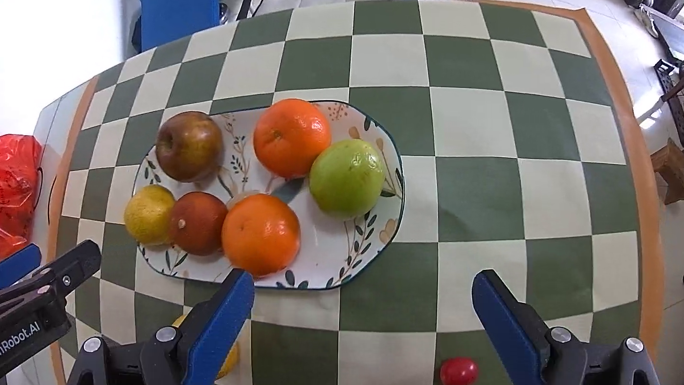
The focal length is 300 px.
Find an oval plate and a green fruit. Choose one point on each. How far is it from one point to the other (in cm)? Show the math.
Oval plate: pixel (336, 249), depth ≈ 22.5 cm
Green fruit: pixel (346, 178), depth ≈ 19.4 cm
Offset across the image ≈ 5.5 cm
Depth offset = 22.5 − 19.4 = 3.1 cm
Straight-line distance = √(offset across the image² + depth offset²) = √(5.5² + 3.1²) = 6.3 cm
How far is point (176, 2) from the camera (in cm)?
60.6
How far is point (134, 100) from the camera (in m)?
0.31
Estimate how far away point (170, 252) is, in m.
0.23
